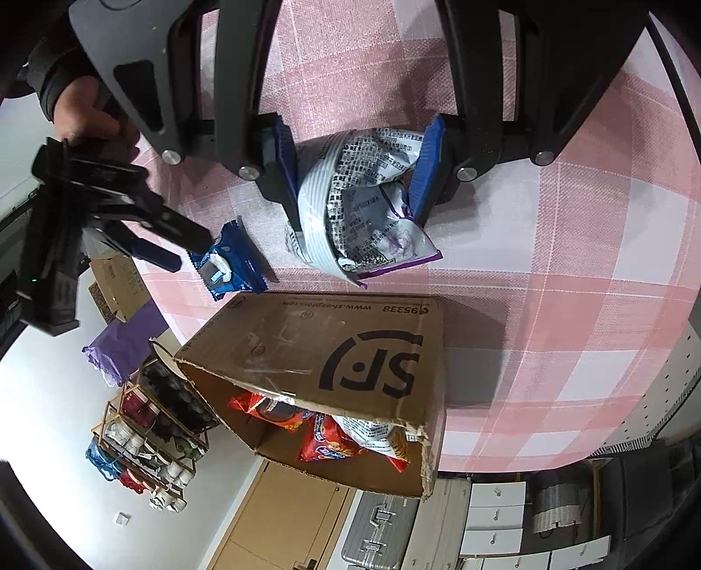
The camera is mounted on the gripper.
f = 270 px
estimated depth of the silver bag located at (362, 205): 0.106 m
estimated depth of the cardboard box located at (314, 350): 0.181 m
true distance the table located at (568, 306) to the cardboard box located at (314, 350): 0.212 m
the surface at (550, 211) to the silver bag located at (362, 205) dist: 0.142 m
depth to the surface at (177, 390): 1.661 m
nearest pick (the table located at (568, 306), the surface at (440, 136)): the surface at (440, 136)
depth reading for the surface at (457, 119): 0.062 m
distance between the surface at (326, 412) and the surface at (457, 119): 0.148 m
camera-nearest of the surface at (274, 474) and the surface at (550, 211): the surface at (550, 211)
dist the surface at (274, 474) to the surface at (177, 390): 1.647 m
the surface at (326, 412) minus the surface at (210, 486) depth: -1.832 m
